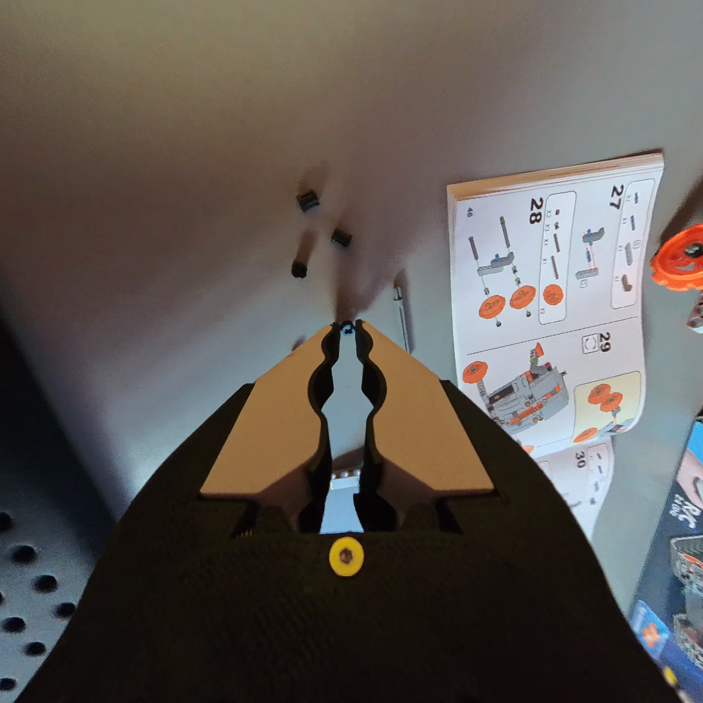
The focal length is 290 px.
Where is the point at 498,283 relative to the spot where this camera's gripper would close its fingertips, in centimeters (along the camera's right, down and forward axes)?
(8.4, -2.5, 1.2)

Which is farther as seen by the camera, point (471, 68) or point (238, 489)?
point (471, 68)

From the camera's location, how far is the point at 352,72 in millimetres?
122

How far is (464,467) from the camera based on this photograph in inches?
2.72

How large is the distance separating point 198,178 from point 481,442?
14.5 centimetres

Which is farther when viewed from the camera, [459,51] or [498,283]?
[498,283]

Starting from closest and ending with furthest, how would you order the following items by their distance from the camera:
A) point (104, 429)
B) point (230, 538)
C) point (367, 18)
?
point (230, 538)
point (367, 18)
point (104, 429)

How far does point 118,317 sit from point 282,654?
0.147 metres

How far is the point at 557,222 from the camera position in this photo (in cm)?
16.0

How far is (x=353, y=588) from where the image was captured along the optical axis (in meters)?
0.047

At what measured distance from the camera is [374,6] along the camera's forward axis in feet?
0.383

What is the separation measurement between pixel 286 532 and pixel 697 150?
0.901 feet

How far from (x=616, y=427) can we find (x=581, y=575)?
206 mm

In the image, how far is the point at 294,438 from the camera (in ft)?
0.252

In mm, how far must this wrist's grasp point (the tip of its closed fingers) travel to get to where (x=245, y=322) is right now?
52

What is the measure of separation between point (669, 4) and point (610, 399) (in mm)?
200

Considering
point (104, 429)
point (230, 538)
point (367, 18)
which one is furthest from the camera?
point (104, 429)

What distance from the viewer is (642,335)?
0.188 metres

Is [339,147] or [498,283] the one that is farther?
[498,283]

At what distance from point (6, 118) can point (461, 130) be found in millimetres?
180

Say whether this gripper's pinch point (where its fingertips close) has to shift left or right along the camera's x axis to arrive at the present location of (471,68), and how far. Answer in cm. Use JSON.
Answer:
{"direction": "right", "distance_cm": 5.5}

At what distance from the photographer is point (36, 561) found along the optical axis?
14.2 cm

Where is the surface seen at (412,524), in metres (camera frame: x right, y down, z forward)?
(0.012, 0.034, 0.058)

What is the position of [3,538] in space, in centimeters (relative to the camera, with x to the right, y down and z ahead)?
(-16.0, 8.6, 13.5)

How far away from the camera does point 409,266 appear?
0.154 meters

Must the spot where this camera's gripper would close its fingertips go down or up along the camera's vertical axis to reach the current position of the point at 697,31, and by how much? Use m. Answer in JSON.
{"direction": "up", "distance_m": 0.143}

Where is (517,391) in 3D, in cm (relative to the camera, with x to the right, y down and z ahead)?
(10.2, 2.5, 18.1)
